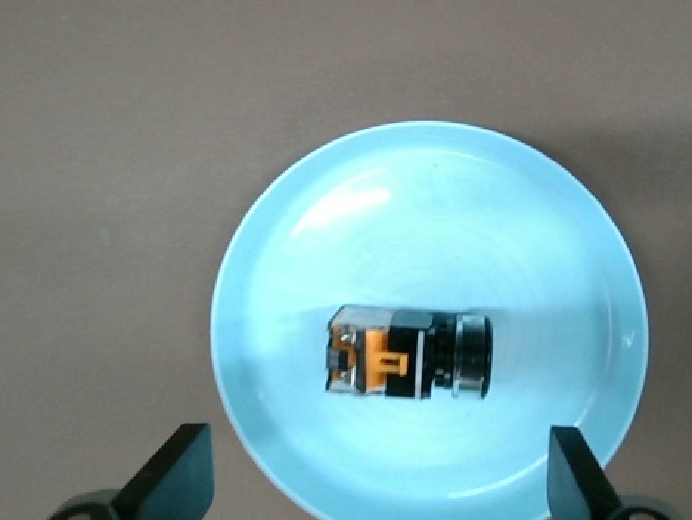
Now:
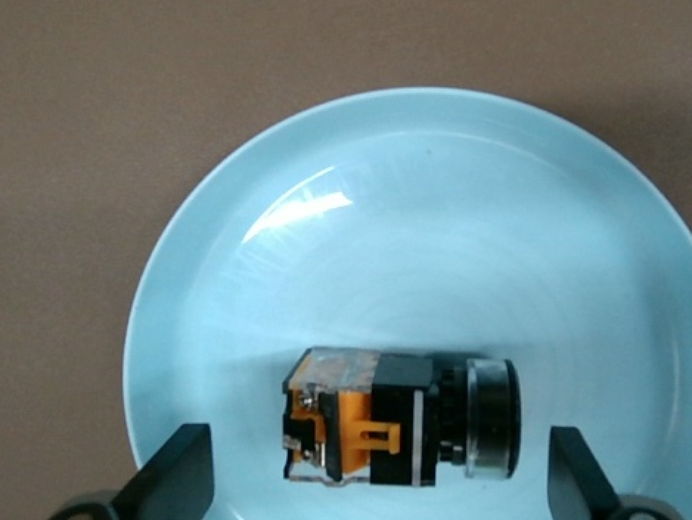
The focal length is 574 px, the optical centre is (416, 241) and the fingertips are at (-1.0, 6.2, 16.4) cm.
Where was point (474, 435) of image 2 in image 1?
[459, 366]
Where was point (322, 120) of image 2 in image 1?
[359, 142]
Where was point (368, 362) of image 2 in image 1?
[386, 315]
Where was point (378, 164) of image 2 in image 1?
[398, 173]
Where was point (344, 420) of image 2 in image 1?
[369, 350]
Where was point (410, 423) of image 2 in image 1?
[415, 353]
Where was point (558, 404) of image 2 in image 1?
[524, 351]
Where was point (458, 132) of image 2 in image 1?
[456, 152]
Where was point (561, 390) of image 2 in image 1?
[526, 341]
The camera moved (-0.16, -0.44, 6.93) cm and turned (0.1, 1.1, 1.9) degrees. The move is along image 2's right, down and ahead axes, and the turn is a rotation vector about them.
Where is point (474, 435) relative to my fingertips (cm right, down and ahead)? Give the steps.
In image 1: (459, 366)
Lens distortion: small
Without the rotation = (459, 366) rotated by (-0.1, -1.1, -1.9) degrees = (452, 366)
Shift in y = 366 − 435 = -69 px
Pixels from centre = 366 − 241 = 125 px
Depth = (focal length × move down − pixels from centre × move ahead) ÷ shift = (574 × (-0.44) − 125 × 6.93) ÷ (-69) = (-252.56 − 866.25) ÷ (-69) = -1118.81 ÷ (-69) = 16.2 cm
Right of the camera = (x − centre x) × depth ÷ focal length = (474 − 416) × 16.2 ÷ 574 = 1.6 cm
Down from the camera = (y − centre y) × depth ÷ focal length = (435 − 241) × 16.2 ÷ 574 = 5.5 cm
From the fingertips = (right, down, depth) − fingertips = (1.6, 5.5, 16.2) − (-1.0, 6.2, 16.4) = (2.6, -0.7, -0.2) cm
Would the fingertips close on that exact spot? maybe
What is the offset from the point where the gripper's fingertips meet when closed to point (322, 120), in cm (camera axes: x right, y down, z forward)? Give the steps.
In image 1: (359, 142)
Lens distortion: small
Without the rotation = (359, 142) rotated by (-0.1, -1.1, -1.9) degrees = (345, 145)
Shift in y = 145 − 120 = 25 px
Pixels from centre = 145 − 241 = -96 px
Depth = (focal length × move down − pixels from centre × move ahead) ÷ shift = (574 × (-0.44) − (-96) × 6.93) ÷ 25 = (-252.56 − (-665.28)) ÷ 25 = 412.72 ÷ 25 = 16.5 cm
Right of the camera = (x − centre x) × depth ÷ focal length = (322 − 416) × 16.5 ÷ 574 = -2.7 cm
Down from the camera = (y − centre y) × depth ÷ focal length = (120 − 241) × 16.5 ÷ 574 = -3.5 cm
From the fingertips = (right, down, depth) − fingertips = (-2.7, -3.5, 16.5) − (-1.0, 6.2, 16.4) = (-1.7, -9.7, 0.1) cm
Would the fingertips close on that exact spot? no
